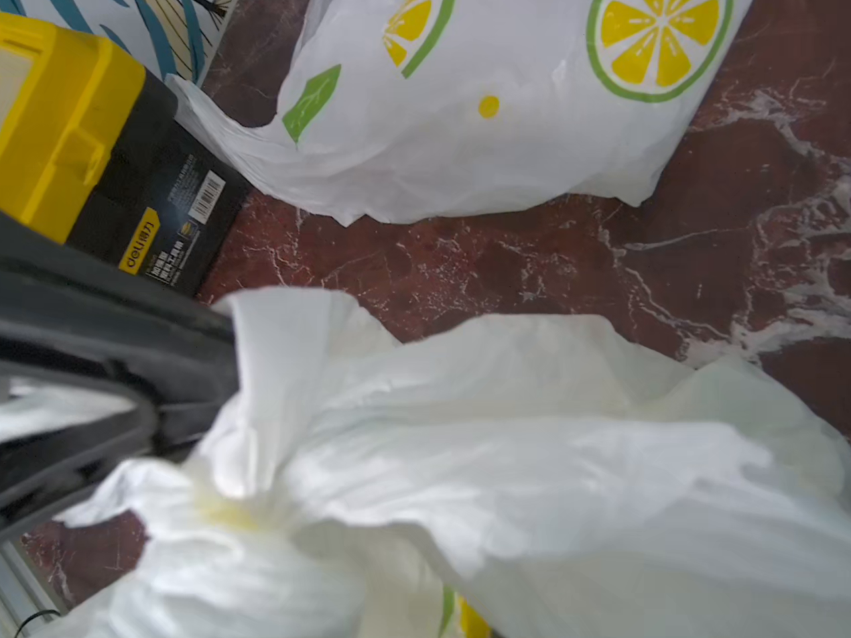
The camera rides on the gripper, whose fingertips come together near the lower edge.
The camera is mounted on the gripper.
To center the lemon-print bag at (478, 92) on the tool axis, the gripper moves 5.4 centimeters right and 10.3 centimeters up.
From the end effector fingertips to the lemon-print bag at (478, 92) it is 25.2 centimeters.
